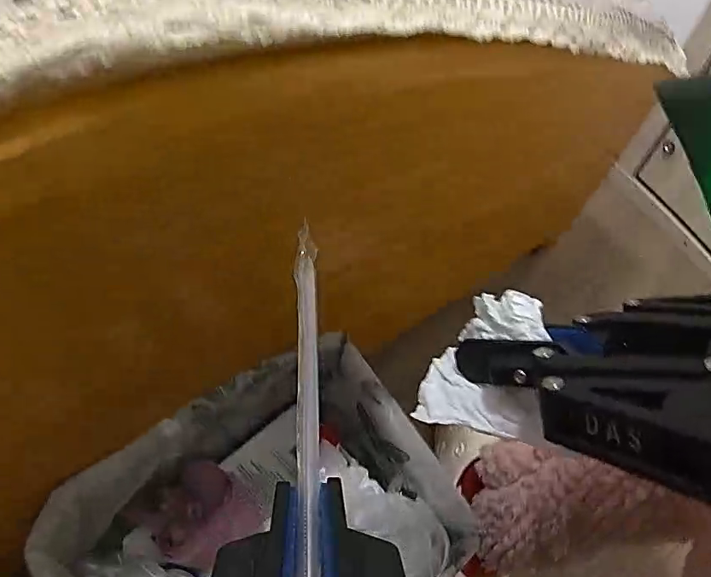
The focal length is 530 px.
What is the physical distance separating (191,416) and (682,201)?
46.73 inches

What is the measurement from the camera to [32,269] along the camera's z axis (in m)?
0.159

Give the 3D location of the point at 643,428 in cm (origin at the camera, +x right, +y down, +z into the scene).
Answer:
(7.2, 3.2, 11.3)

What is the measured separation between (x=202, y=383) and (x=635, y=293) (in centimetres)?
83.1

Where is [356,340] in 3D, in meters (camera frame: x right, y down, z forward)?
(0.001, 0.046, 0.472)

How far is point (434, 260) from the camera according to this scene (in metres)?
0.460

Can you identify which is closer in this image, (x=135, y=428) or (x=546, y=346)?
(x=546, y=346)

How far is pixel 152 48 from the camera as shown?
0.471 ft

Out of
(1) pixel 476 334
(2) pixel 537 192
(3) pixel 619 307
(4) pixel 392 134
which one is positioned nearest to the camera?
(1) pixel 476 334

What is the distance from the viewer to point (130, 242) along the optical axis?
0.619ft

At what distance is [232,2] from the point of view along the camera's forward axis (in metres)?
0.165

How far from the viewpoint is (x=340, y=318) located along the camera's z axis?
406 mm

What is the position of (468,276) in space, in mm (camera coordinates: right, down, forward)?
(130, -16, 602)

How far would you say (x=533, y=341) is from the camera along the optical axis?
0.188m

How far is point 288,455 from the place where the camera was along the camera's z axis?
418 millimetres

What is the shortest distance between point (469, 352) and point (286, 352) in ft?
0.610

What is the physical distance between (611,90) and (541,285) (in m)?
0.402

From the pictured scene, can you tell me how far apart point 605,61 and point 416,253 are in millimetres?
233

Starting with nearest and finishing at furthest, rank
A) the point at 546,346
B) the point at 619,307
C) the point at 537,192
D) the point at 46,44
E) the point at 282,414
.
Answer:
the point at 46,44
the point at 546,346
the point at 282,414
the point at 537,192
the point at 619,307

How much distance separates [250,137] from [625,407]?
160 millimetres

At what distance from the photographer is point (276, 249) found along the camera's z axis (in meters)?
0.266

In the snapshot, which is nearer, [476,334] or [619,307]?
[476,334]
